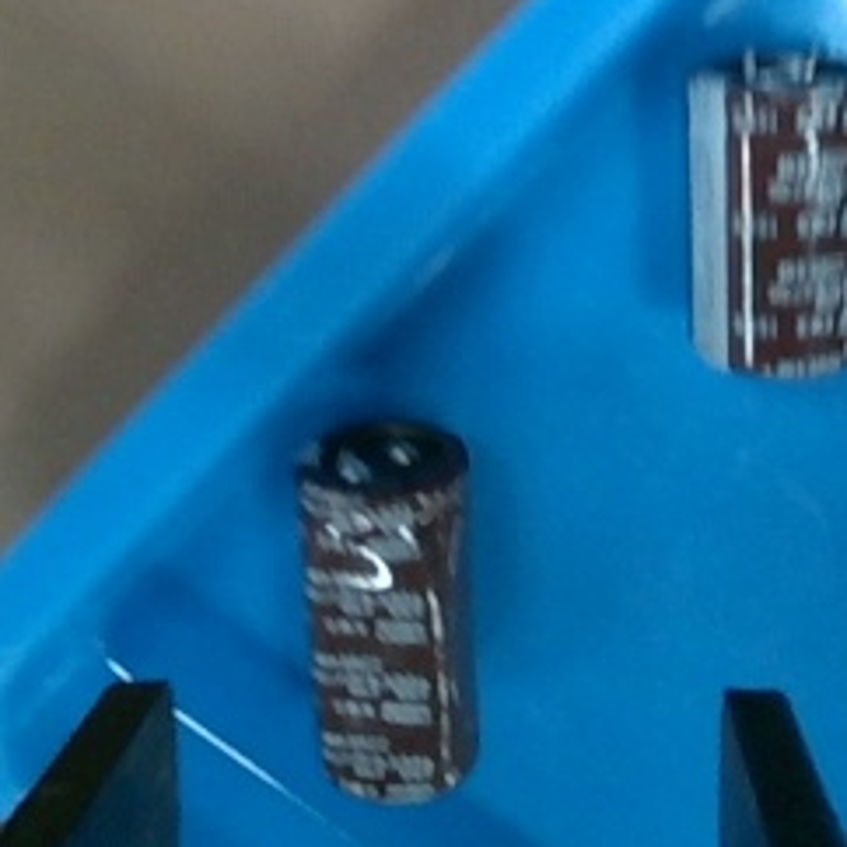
| length of the small dark cylindrical capacitor at pixel column 383, row 484 (cm) | 7 |
